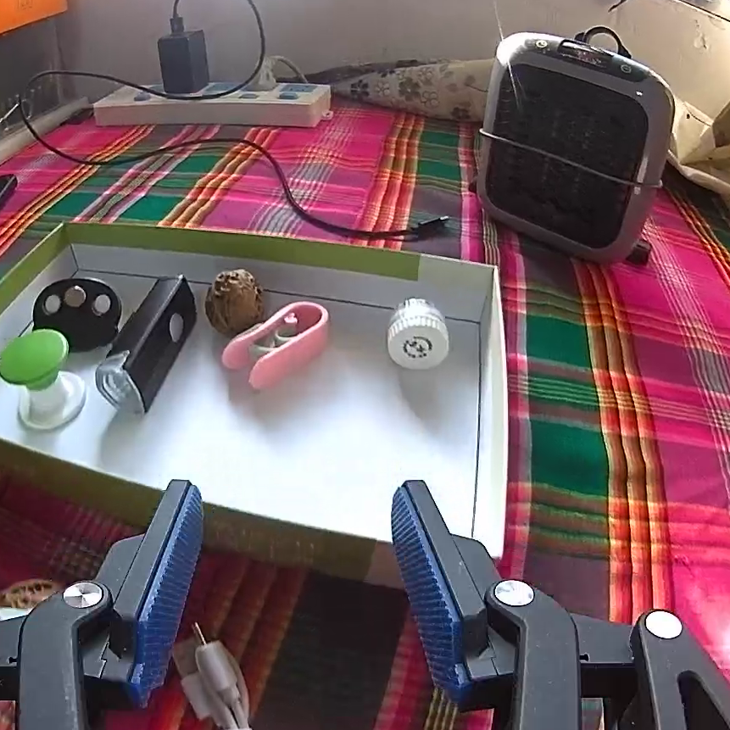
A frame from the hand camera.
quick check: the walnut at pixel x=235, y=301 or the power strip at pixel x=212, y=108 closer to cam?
The walnut
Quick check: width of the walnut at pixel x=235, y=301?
Approximately 2.9 cm
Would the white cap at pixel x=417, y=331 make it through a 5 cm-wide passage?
Yes
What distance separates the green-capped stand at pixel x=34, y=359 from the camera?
Approximately 20.0 cm
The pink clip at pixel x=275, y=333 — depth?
Approximately 23.3 cm
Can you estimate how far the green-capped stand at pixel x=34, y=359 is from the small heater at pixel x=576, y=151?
Approximately 30.4 cm
